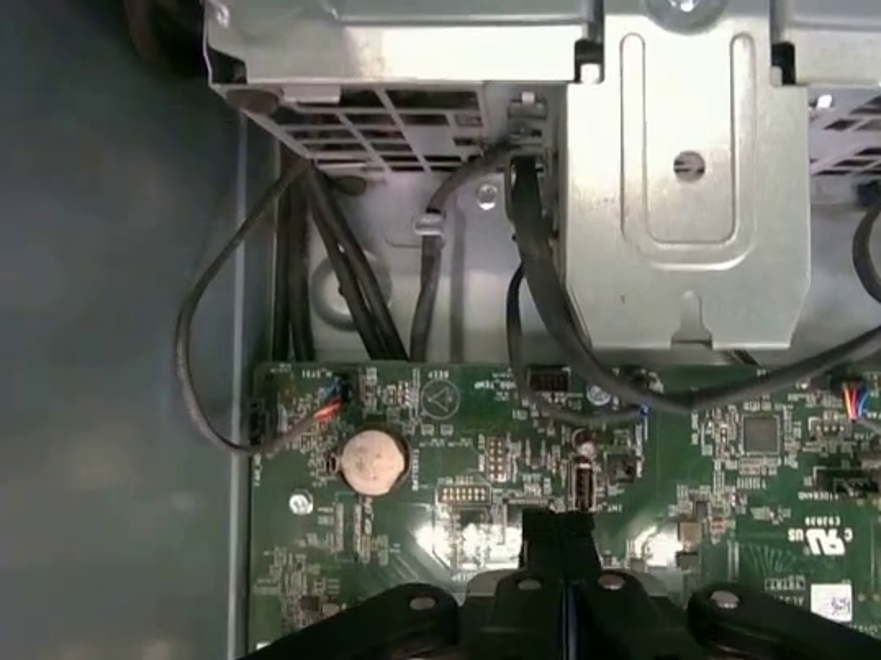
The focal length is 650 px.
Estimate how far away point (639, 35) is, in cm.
12.9
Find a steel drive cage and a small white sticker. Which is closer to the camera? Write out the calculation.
Steel drive cage: pixel (686, 131), depth: about 12.8 cm
Small white sticker: pixel (832, 600), depth: about 20.4 cm
Depths: 12.8 < 20.4
Answer: steel drive cage
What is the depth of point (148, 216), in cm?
15.4
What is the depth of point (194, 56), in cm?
15.3
